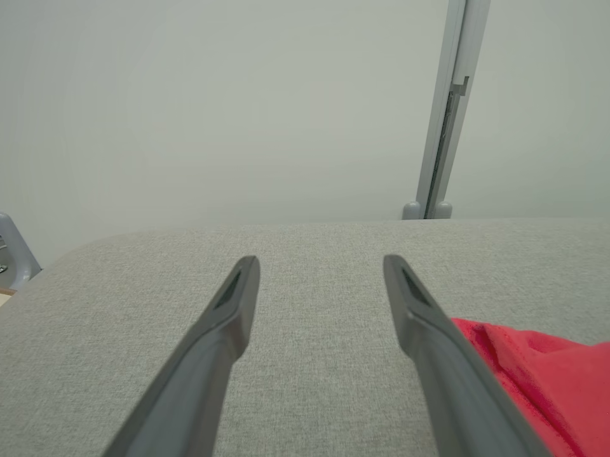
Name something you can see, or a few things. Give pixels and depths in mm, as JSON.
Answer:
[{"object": "pale wall", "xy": [176, 108], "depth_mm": 638}, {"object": "metal post", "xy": [447, 108], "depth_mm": 632}]

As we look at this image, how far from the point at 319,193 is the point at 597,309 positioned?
0.55 m

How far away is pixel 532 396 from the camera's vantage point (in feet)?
0.43

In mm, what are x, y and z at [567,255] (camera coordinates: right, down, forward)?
(283, 29, 307)

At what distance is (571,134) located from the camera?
0.63 metres

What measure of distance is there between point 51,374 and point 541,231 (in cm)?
50.3

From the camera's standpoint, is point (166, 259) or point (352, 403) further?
point (166, 259)

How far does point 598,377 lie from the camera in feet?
0.46

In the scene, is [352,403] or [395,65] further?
[395,65]

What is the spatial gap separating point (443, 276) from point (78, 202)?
0.81 m

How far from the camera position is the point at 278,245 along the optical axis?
1.167 feet

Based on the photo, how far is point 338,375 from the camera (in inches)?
7.99

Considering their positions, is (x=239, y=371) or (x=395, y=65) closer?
(x=239, y=371)

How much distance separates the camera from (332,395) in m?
0.19

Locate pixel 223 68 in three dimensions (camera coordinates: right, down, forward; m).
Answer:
(-0.150, -0.300, 0.599)

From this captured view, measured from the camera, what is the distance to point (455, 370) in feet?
0.20

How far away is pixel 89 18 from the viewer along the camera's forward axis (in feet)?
1.85
